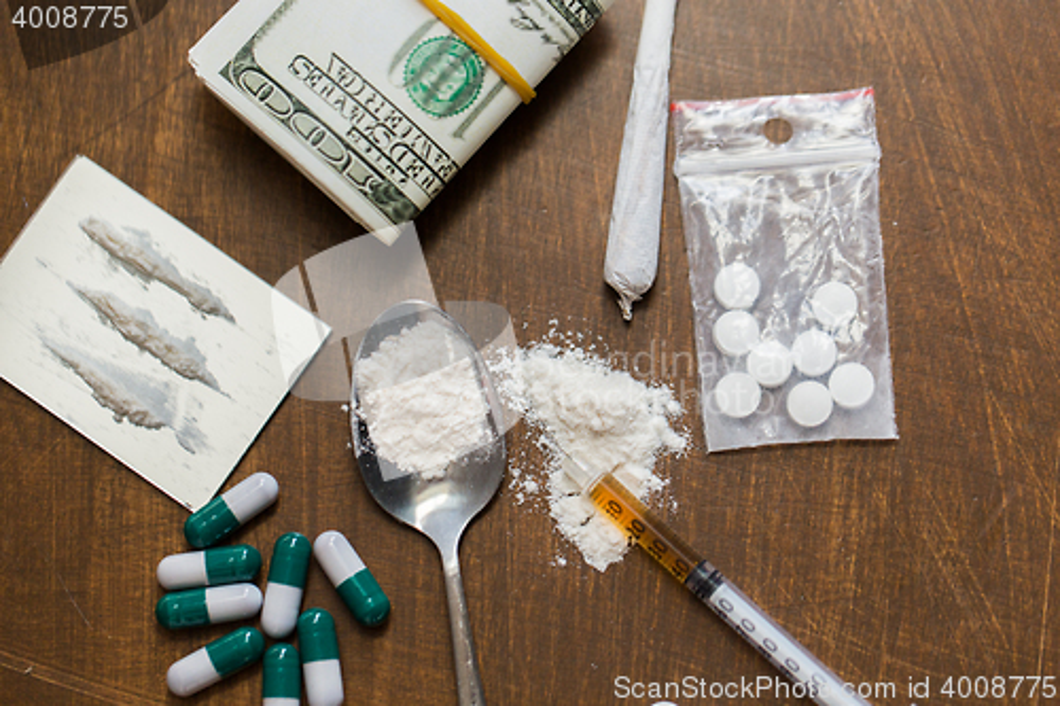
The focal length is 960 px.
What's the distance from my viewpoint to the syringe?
About 18.7 centimetres

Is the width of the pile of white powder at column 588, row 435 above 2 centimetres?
Yes

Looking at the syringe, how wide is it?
About 0.6 centimetres

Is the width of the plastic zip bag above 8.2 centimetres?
No

